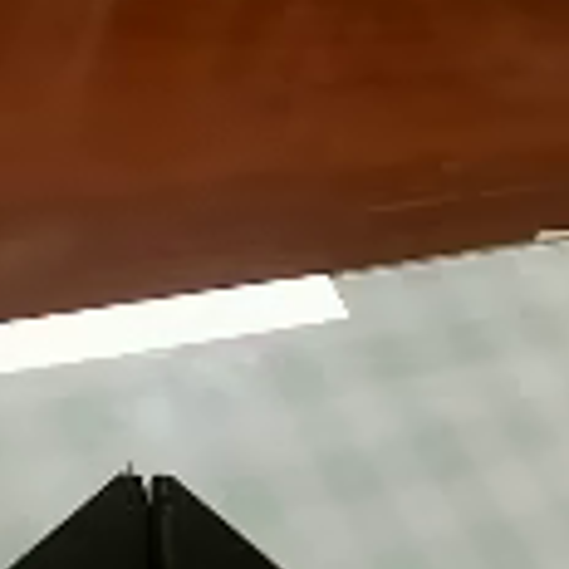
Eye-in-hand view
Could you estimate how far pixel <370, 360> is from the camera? Roughly 816mm
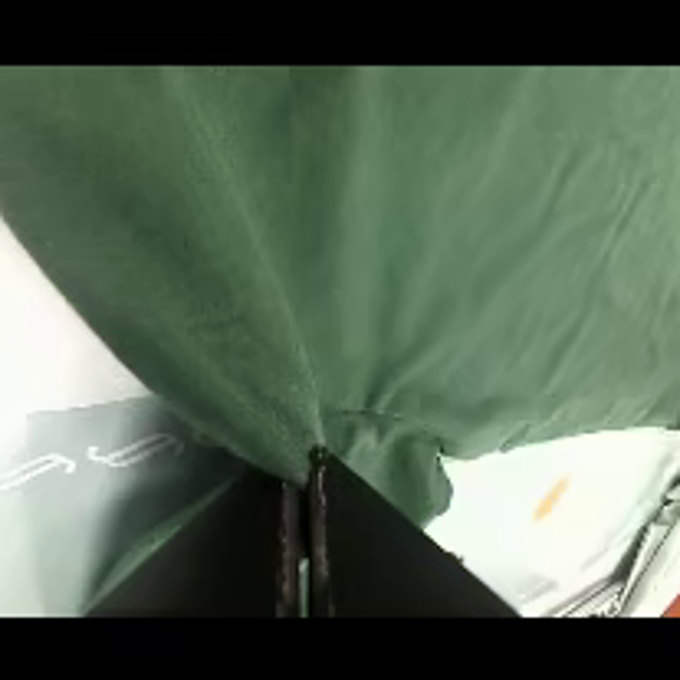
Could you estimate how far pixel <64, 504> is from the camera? Roughly 220mm
